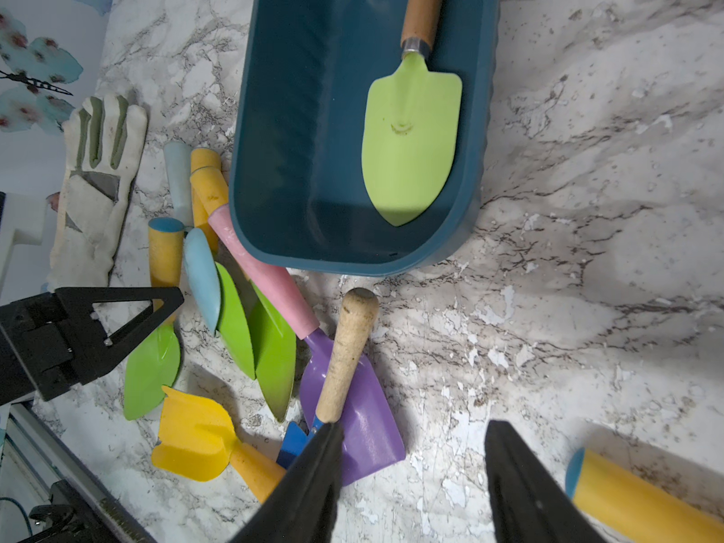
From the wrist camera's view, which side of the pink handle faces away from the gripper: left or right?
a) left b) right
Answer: a
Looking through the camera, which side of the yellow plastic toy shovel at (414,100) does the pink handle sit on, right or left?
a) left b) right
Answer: a
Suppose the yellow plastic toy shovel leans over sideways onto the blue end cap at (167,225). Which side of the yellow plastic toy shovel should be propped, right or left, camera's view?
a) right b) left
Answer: b
